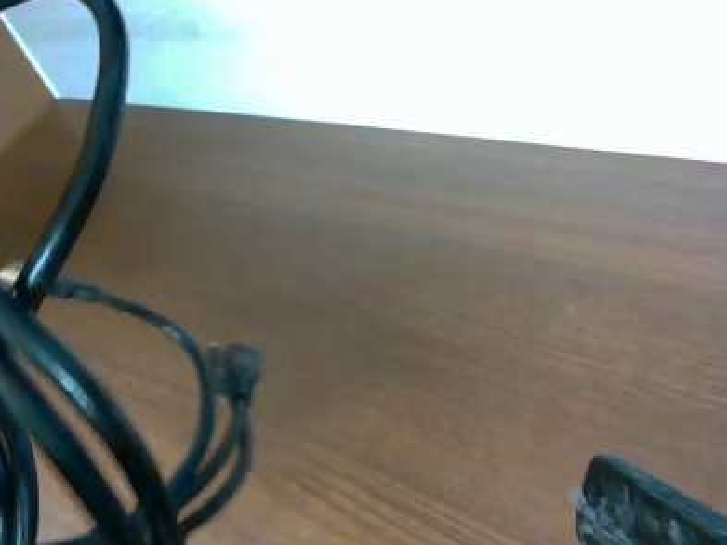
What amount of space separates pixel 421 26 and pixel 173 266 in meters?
0.359

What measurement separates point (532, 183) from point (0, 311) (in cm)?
57.3

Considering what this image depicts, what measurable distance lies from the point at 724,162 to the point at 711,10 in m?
0.146

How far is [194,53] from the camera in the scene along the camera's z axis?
0.771 m

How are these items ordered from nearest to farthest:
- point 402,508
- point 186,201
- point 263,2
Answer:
point 402,508, point 263,2, point 186,201

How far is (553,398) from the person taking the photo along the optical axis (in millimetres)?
464

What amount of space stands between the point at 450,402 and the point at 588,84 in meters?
0.320

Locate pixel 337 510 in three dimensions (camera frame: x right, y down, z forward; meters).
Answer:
(-0.020, 0.173, 0.440)

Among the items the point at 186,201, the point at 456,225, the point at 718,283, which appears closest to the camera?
the point at 718,283

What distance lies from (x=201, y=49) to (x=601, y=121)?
48.6 cm

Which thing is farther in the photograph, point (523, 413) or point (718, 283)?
point (718, 283)

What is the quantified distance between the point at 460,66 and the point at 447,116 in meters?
0.067

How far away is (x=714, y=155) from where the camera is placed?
1.886 feet

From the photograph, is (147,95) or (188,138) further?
(147,95)

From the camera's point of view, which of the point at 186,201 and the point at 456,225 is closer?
the point at 456,225

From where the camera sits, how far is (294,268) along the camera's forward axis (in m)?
0.610

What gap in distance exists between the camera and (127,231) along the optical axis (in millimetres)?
714

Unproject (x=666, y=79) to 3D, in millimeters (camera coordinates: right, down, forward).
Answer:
(254, -164, 541)

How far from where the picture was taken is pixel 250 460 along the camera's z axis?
1.572 feet

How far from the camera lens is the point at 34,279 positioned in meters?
0.110

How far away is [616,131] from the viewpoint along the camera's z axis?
599 millimetres

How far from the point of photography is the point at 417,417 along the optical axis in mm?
476

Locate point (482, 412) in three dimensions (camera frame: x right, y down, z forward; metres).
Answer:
(0.087, 0.105, 0.468)
